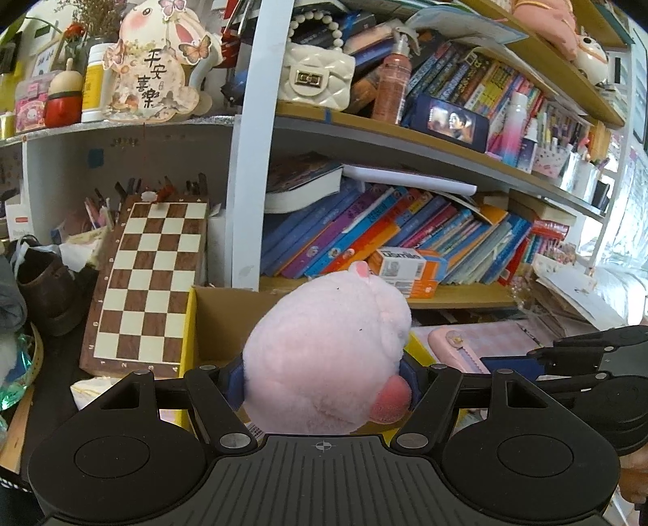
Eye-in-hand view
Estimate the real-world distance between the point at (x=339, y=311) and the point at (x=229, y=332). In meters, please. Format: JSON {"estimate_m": 0.283}
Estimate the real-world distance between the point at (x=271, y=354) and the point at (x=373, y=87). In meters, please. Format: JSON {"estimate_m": 0.437}
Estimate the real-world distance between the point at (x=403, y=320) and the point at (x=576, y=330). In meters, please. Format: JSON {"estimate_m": 0.636}
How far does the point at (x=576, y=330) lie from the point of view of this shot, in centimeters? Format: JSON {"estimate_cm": 49.3}
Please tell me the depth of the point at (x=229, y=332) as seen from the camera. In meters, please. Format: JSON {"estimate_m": 0.367}
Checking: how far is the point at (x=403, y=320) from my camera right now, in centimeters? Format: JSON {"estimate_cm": 14.1}
